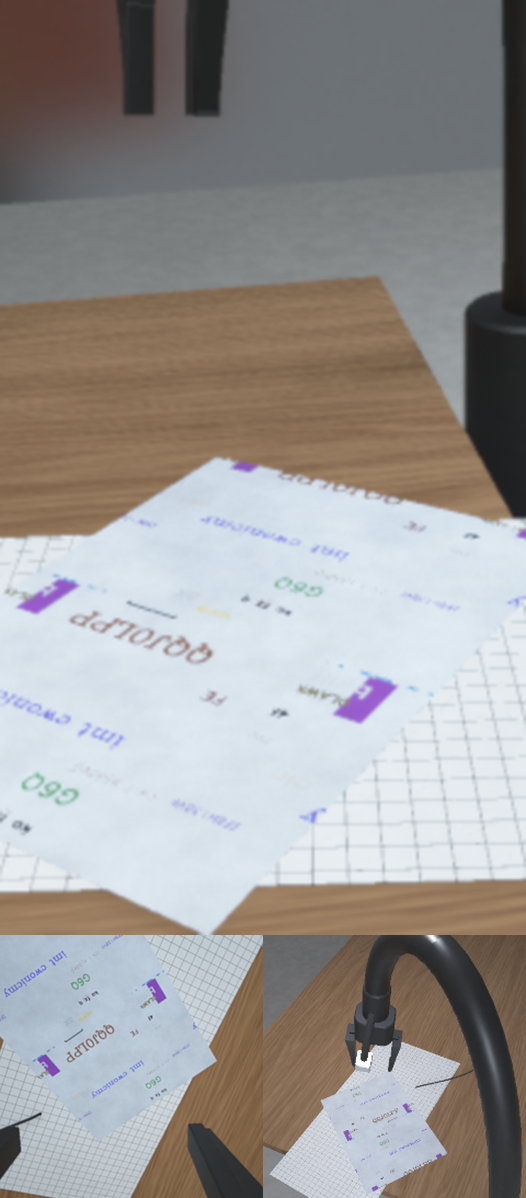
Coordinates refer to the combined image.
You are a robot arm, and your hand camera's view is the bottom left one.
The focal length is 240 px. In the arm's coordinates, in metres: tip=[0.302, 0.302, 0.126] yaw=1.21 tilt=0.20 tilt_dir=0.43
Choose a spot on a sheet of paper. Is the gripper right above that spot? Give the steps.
Sheet of paper: at (81, 1001)
Going straight down, the gripper lands at: (96, 1021)
Offset right in the picture ≈ -0.018 m
Offset up in the picture ≈ 0.025 m
Picture right, in the arm's axes = (cos(yaw), sin(yaw)) = (cos(1.21), sin(1.21)) = (0.353, 0.936)
Picture up, in the arm's axes = (-sin(yaw), cos(yaw)) = (-0.936, 0.353)
Move = offset right * picture right + offset up * picture up = -0.018 * (0.353, 0.936) + 0.025 * (-0.936, 0.353) = (-0.030, -0.008) m
Goal = tip + move = (0.302, 0.302) + (-0.030, -0.008) = (0.272, 0.294) m
Length of the move = sqrt((-0.030)^2 + (-0.008)^2) = 0.031 m
Lined up (within 0.02 m)? 0.031 >= 0.02, so no
